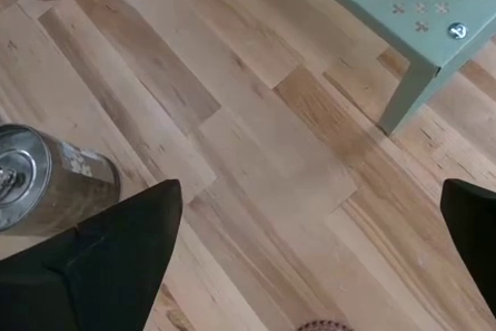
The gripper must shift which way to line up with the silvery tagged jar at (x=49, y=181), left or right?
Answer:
Left, no doubt.
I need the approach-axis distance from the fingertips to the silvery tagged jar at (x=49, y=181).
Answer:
About 11.8 cm, forward only.
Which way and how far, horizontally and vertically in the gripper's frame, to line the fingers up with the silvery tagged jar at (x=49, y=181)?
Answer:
Move 17.0 cm to the left and 6.1 cm down.
